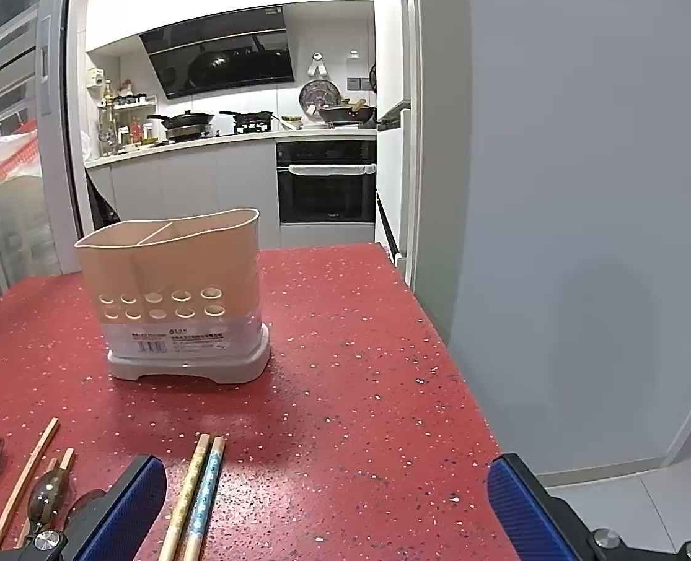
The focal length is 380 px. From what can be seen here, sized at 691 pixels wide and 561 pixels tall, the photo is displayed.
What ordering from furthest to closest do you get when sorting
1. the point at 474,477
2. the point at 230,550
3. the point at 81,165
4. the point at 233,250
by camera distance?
1. the point at 81,165
2. the point at 233,250
3. the point at 474,477
4. the point at 230,550

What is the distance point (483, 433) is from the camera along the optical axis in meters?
0.246

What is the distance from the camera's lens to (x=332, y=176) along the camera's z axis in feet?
6.536

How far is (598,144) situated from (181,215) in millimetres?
2083

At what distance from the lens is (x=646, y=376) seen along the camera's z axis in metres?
0.631

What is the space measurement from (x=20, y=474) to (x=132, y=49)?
2813mm

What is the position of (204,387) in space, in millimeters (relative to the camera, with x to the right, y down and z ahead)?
(-120, 88, 297)

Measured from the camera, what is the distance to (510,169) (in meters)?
0.502

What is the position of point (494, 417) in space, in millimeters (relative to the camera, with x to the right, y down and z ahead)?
(293, 254, 666)

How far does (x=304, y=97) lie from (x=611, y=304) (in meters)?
2.207

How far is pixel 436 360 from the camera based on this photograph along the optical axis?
13.20 inches

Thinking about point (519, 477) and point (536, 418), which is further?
point (536, 418)

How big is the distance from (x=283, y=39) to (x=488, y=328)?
2.268 m

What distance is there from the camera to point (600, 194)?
19.91 inches

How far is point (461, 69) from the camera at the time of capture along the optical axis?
453 millimetres

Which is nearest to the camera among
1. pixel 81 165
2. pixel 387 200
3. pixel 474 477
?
pixel 474 477

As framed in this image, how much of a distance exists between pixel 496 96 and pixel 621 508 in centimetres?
100.8

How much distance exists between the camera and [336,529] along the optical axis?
177 millimetres

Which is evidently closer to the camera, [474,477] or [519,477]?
[519,477]

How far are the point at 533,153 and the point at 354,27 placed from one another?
2183 mm

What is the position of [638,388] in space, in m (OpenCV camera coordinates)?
(0.663, 0.202, 0.643)

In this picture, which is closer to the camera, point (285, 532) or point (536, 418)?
point (285, 532)

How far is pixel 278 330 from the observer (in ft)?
1.278
